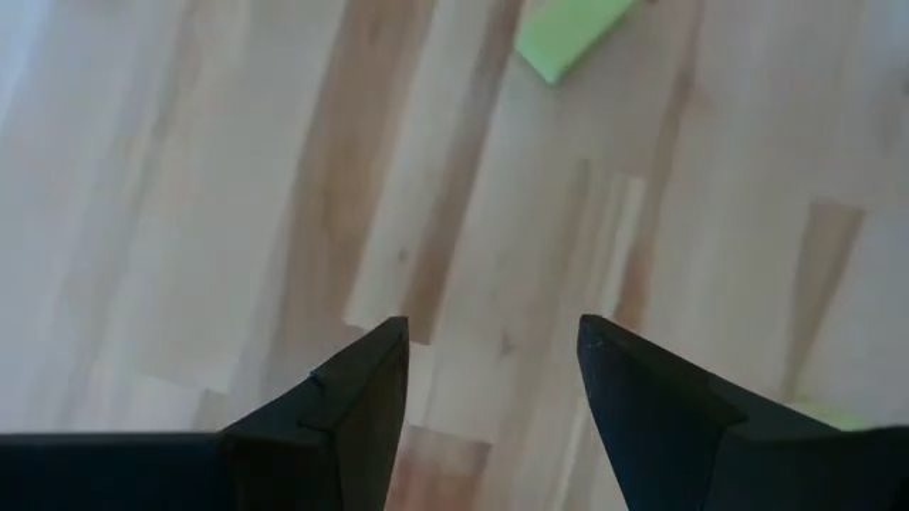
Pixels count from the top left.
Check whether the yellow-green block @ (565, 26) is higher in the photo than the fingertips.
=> Yep
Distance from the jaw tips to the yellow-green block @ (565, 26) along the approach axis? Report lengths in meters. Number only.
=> 0.168
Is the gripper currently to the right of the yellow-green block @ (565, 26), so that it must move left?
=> Nope
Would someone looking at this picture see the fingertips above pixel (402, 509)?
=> Yep
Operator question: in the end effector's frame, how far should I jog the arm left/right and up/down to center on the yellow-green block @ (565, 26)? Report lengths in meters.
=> right 0.045, up 0.088
